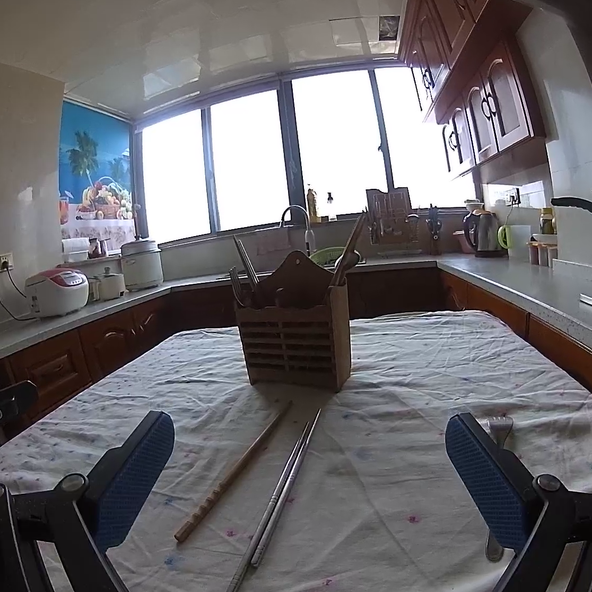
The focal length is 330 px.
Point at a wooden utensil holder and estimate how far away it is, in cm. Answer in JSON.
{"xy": [287, 346], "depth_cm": 44.4}
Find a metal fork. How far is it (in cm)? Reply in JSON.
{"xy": [499, 424], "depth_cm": 27.3}
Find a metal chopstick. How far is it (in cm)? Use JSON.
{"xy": [234, 585], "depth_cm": 15.3}
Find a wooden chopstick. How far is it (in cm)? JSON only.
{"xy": [258, 444], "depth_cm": 31.9}
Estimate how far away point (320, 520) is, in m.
0.21
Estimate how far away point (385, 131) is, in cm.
202.0
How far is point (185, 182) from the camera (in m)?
2.36
